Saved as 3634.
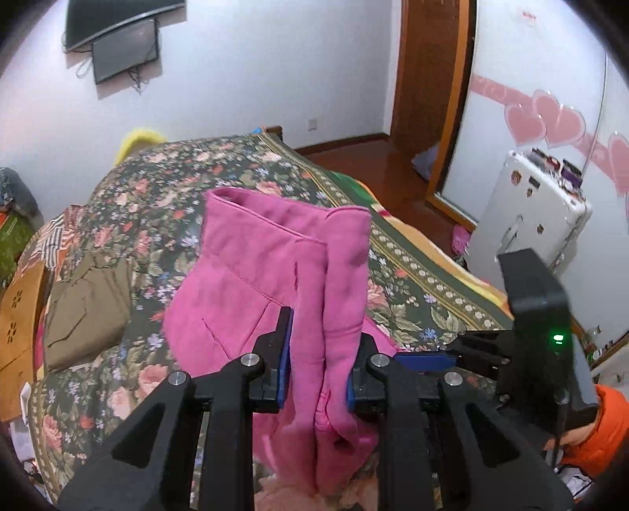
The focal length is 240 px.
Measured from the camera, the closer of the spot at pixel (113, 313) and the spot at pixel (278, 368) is the spot at pixel (278, 368).
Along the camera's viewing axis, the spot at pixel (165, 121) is 109.6 centimeters out.
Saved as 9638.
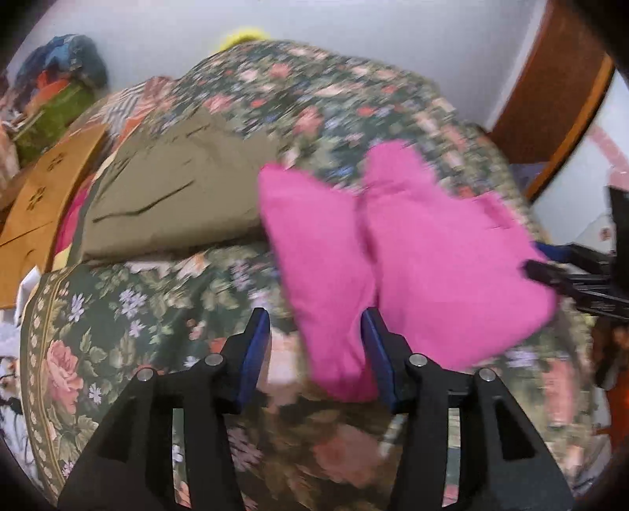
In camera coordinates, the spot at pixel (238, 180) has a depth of 21.4 centimeters.
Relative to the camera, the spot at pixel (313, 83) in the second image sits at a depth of 38.1 centimeters.
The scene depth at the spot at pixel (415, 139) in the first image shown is 190.7 centimeters.
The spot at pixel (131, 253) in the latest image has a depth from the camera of 16.6 centimeters.
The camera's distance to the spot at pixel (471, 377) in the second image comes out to 6.5 centimeters.
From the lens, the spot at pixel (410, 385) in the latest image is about 6.7 centimeters away.
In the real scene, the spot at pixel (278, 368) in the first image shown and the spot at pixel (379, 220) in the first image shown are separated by 39.8 centimeters, point to point.
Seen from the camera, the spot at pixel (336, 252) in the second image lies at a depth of 14.1 centimeters.
